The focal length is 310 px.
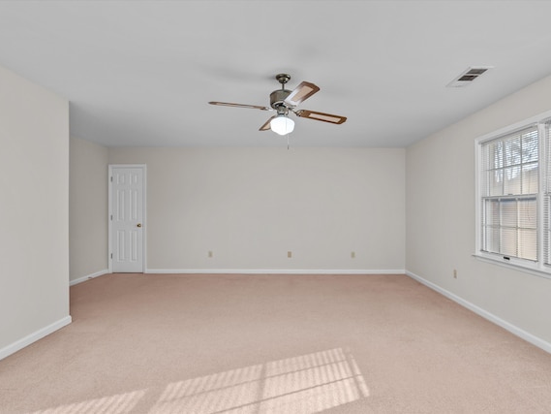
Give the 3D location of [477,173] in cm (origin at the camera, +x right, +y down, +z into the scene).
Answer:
(245, -41, 363)

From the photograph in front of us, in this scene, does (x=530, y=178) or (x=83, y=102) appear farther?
(x=83, y=102)

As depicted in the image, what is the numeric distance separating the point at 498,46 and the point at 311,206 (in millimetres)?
4135

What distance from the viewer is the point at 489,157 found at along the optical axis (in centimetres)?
354

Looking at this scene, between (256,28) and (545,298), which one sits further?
(545,298)

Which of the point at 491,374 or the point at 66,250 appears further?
the point at 66,250

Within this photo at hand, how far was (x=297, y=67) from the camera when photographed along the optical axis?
99.9 inches

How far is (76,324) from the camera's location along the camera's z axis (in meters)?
3.43

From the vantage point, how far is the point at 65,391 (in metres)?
2.19

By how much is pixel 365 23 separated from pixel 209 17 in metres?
0.97

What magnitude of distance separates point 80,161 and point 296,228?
13.0 feet

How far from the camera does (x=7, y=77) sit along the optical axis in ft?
8.97

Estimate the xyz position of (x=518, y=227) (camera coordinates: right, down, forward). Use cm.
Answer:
(252, 21, 310)

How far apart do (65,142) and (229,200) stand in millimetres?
3044

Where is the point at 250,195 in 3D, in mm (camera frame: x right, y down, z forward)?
(-483, -228, 6072)

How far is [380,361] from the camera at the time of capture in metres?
2.50

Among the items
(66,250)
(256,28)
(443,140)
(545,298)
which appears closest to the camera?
(256,28)

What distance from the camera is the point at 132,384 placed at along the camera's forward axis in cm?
225

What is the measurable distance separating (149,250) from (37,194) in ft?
10.5

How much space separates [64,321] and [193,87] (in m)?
2.80

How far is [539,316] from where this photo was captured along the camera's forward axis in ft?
8.89

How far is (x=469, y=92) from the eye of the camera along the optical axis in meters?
3.05

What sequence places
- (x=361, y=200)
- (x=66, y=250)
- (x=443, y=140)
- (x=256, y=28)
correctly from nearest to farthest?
(x=256, y=28) → (x=66, y=250) → (x=443, y=140) → (x=361, y=200)
